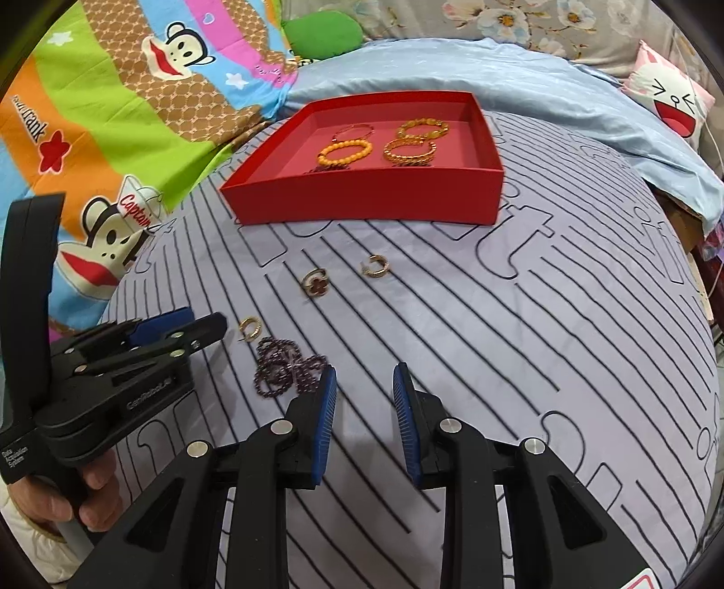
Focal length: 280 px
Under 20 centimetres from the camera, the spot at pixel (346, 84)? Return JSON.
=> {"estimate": false}
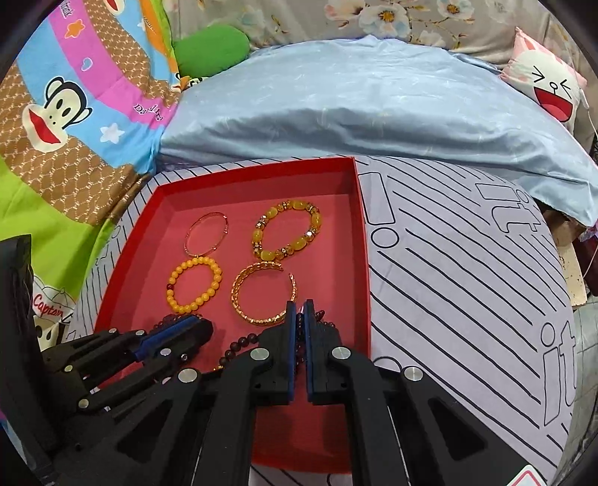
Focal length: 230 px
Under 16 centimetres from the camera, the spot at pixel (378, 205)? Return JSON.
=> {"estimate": false}
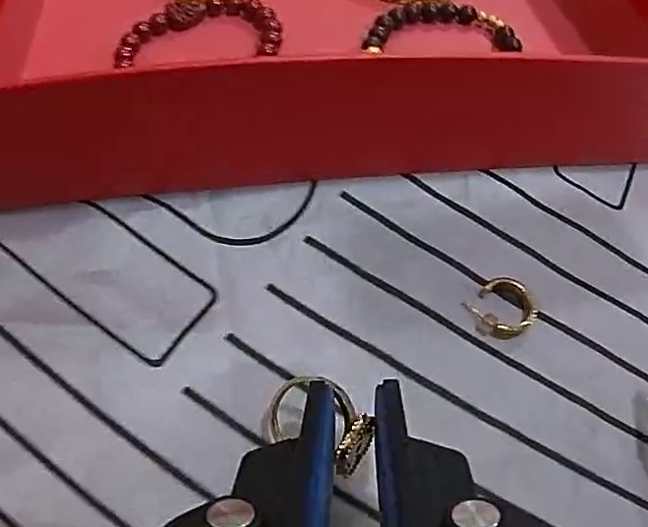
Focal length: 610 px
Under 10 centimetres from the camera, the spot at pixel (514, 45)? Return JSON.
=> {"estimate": false}
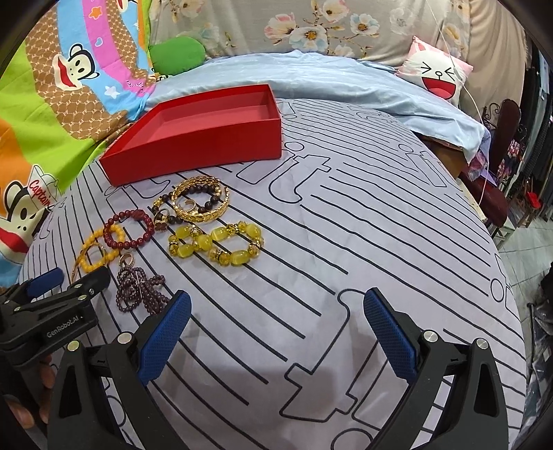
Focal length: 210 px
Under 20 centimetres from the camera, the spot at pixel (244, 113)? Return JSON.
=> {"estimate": false}
